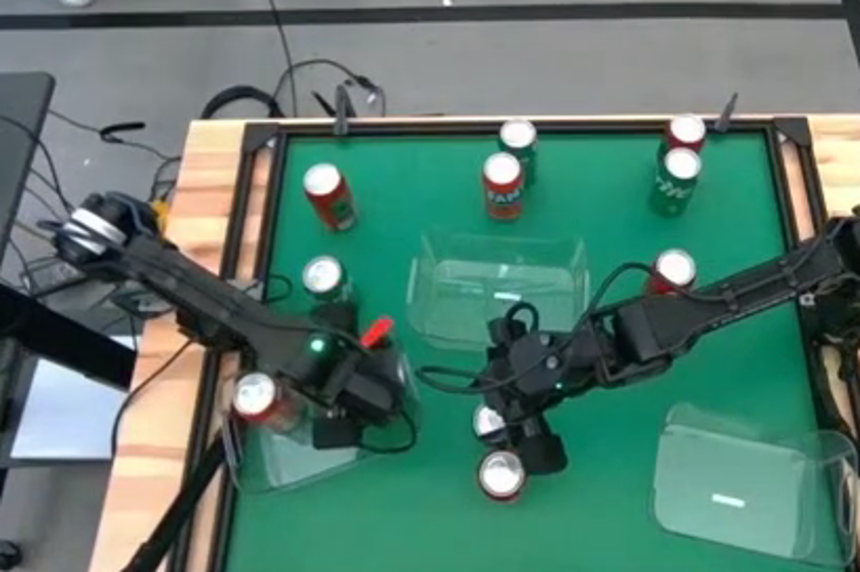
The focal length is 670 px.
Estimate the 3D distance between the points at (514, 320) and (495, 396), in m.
0.126
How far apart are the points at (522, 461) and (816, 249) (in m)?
0.377
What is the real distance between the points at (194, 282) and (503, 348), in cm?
33.9
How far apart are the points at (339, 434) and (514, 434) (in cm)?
23.9
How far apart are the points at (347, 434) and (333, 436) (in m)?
0.018
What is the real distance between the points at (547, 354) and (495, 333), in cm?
14.7
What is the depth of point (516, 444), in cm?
74.9
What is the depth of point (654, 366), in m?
0.671
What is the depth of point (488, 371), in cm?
71.4
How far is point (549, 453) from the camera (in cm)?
73.6
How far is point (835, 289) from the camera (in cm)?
66.2
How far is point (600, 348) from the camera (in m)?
0.682
